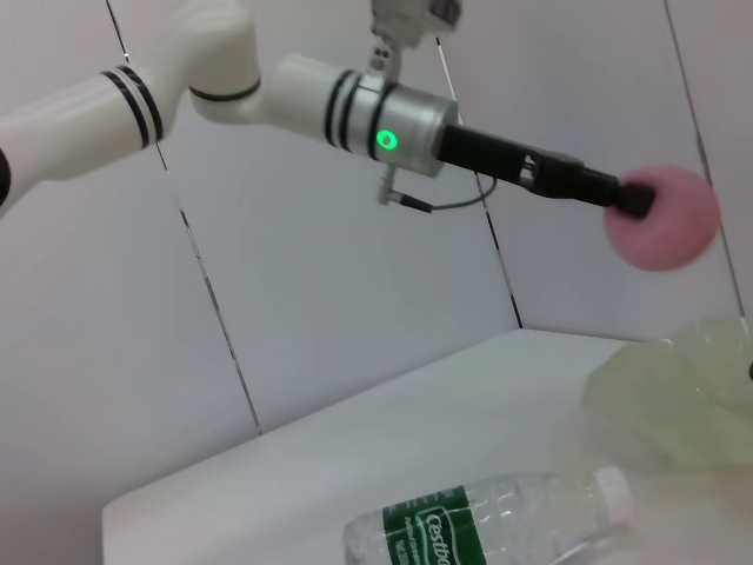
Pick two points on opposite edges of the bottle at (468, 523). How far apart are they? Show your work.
True size ≈ 17.7 cm
Opposite edges: (344, 533), (631, 512)
Apparent size = √((631 - 344)² + (533 - 512)²) = 288 px
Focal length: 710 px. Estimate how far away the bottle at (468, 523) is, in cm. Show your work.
Distance = focal length · true size / apparent size = 710 · 17.7 / 288 = 43.6 cm
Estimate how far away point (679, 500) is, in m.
0.471
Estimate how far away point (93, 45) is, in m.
0.839
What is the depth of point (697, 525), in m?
0.438
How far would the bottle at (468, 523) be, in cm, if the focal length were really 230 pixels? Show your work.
Distance = focal length · true size / apparent size = 230 · 17.7 / 288 = 14.1 cm
